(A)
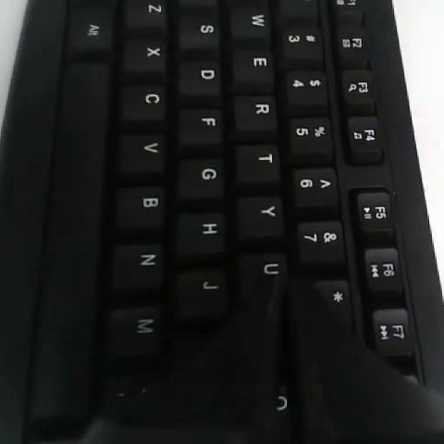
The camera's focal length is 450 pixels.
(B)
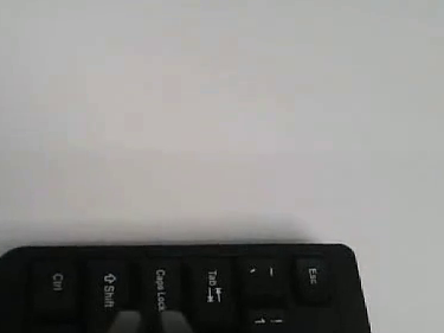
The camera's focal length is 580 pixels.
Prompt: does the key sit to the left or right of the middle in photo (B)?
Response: Left.

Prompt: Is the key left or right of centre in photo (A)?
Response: Right.

